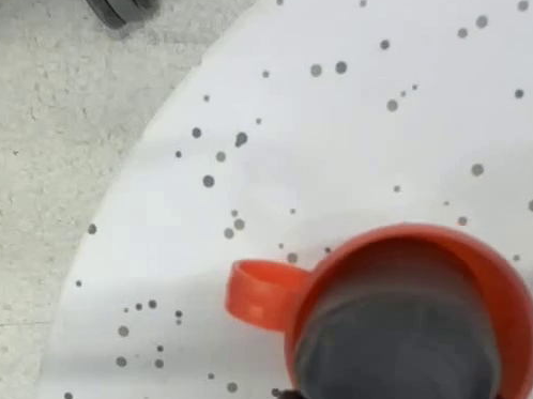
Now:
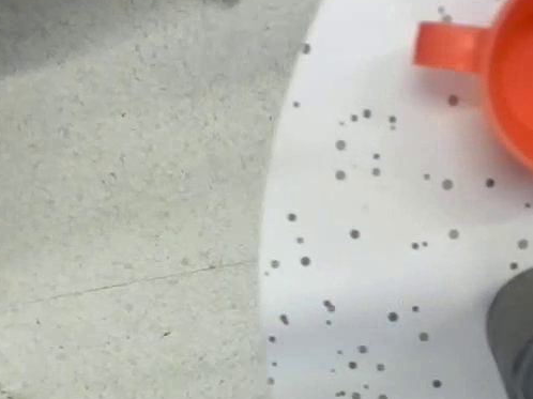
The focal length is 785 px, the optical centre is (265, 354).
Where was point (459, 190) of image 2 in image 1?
[245, 395]
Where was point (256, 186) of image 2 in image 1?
hidden
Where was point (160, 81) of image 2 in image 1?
[56, 124]
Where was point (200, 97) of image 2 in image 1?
[97, 146]
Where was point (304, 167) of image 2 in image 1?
[85, 348]
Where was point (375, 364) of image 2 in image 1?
out of view
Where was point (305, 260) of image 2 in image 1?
out of view
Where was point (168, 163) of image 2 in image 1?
[58, 208]
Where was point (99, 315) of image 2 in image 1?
out of view
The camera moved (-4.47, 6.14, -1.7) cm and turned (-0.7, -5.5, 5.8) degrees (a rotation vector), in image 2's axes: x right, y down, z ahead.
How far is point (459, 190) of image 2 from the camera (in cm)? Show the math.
Same point in image 1: (245, 395)
Lens distortion: small
With the camera's turn undone = (245, 395) rotated by (0.7, 5.5, -5.8) degrees = (324, 383)
Shift in y = 383 − 190 = 193 px
Pixels from centre = 383 − 354 = 29 px
Depth = (focal length × move down − pixels from centre × move ahead) ÷ shift = (785 × 6.14 − 29 × (-1.7)) ÷ 193 = (4819.9 − (-49.3)) ÷ 193 = 4869.2 ÷ 193 = 25.2 cm
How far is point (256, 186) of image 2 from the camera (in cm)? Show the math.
Same point in image 1: hidden, so can't triangulate
Depth by eye ≈ 81.8 cm
